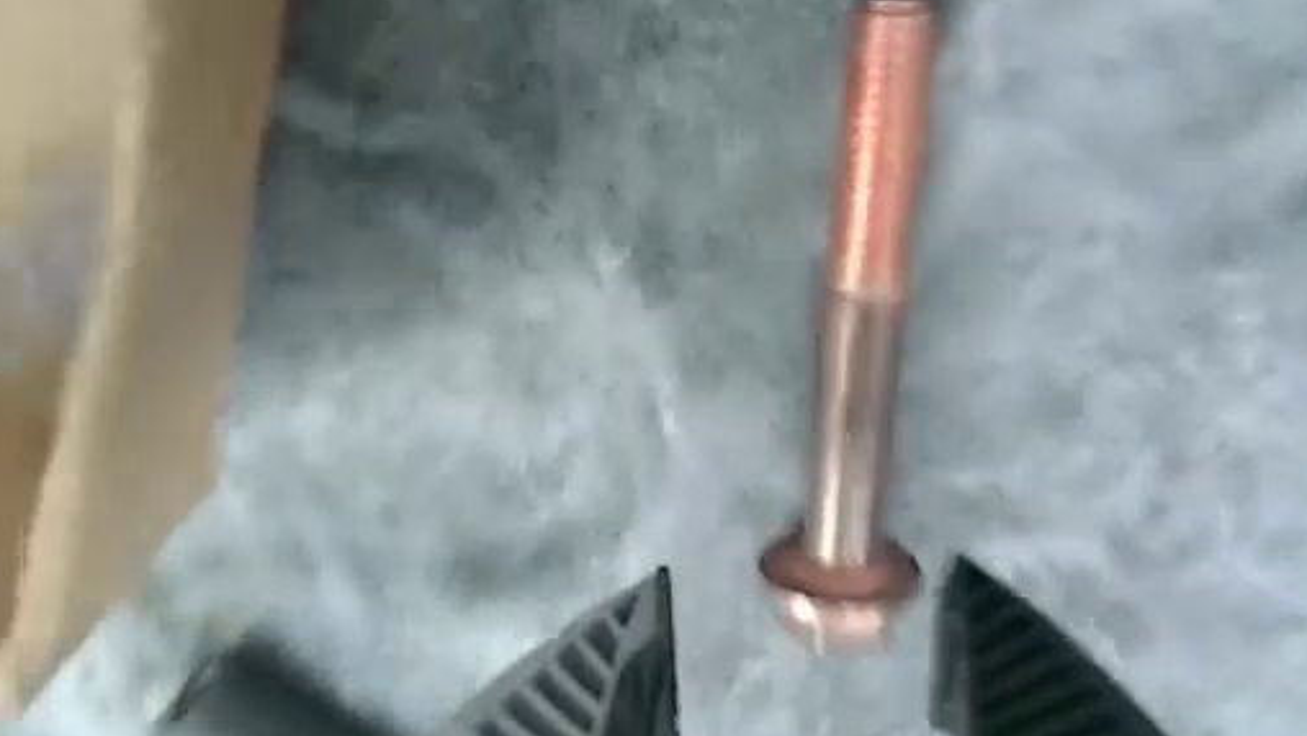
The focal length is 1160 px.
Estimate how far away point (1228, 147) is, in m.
0.131
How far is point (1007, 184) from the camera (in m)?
0.131
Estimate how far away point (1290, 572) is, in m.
0.163
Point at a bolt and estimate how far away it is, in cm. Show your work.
Position in the image: (858, 320)
Edge pixels: (837, 645), (859, 7)
Size in the image = √((859 - 837)² + (645 - 7)²) = 638 px
Physical size ≈ 7.5 cm
Distance from the camera = focal length × physical size / size in the image = 1160 × 7.5 / 638 = 13.6 cm
